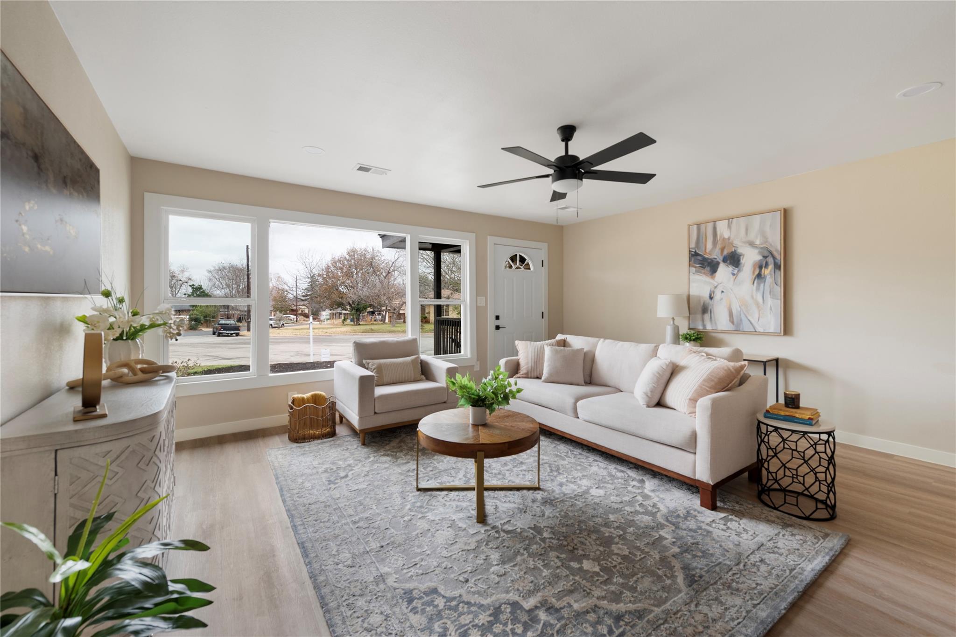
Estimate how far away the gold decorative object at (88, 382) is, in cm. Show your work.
Edge pixels: (86, 332), (90, 419)
Actual size: about 30.7 cm
Size in the image = sqrt((90 - 86)^2 + (419 - 332)^2) = 87 px
Focal length: about 400 px
Distance from the camera = focal length * actual size / size in the image = 400 * 30.7 / 87 = 141.1 cm
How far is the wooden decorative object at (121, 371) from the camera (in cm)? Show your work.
Edge pixels: (67, 382), (177, 367)
Actual size: about 50.6 cm
Size in the image = sqrt((177 - 67)^2 + (382 - 367)^2) = 111 px
Distance from the camera = focal length * actual size / size in the image = 400 * 50.6 / 111 = 182.3 cm
